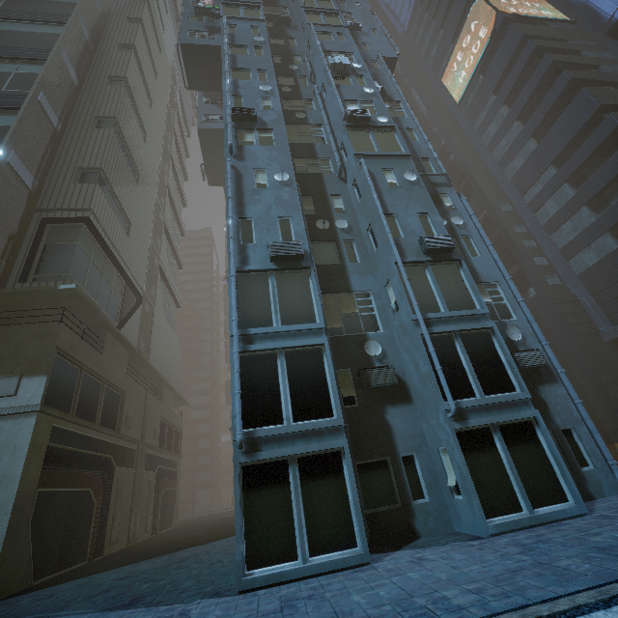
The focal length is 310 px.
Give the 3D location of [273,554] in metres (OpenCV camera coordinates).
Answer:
(-0.81, 5.67, 7.13)

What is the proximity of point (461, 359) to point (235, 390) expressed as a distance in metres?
7.27

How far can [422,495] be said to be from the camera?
370 inches

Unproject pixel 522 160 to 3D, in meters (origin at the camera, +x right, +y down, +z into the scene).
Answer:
(20.86, -14.46, 30.14)

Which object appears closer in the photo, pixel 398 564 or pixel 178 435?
pixel 398 564

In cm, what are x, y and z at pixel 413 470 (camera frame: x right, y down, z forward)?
(330, 509, 973)

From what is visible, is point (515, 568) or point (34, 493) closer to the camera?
point (515, 568)

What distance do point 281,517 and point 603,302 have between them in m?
29.3

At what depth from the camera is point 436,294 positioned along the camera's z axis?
446 inches

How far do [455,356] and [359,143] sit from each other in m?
11.6

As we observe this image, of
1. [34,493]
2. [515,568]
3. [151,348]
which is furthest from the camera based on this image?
[151,348]

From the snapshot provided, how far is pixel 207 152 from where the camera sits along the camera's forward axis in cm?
2894

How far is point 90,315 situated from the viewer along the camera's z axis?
57.3ft

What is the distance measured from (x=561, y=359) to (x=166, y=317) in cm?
3741

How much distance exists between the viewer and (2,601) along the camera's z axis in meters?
10.0

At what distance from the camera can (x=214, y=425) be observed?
232ft

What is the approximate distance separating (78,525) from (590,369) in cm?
3310

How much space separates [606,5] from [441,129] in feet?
54.9

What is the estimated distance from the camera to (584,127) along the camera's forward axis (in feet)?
80.7

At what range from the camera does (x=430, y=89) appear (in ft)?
135

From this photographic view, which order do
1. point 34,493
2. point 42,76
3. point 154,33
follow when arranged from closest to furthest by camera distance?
point 34,493 → point 42,76 → point 154,33

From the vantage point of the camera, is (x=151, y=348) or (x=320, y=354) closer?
(x=320, y=354)

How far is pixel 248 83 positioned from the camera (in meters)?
17.2
